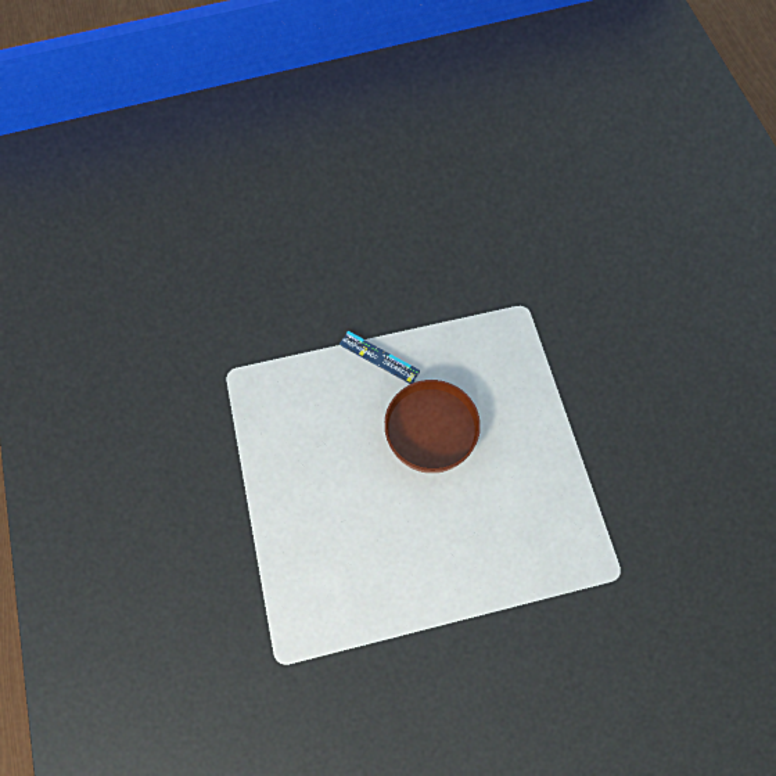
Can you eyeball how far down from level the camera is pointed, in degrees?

68

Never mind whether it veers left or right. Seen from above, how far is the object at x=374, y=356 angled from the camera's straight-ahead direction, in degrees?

58

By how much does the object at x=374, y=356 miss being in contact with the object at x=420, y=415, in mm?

8

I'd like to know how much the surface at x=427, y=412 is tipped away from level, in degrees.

0

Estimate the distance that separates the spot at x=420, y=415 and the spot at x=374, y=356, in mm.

97

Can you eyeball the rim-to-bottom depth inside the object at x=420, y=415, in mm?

19

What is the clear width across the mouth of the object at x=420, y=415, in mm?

111

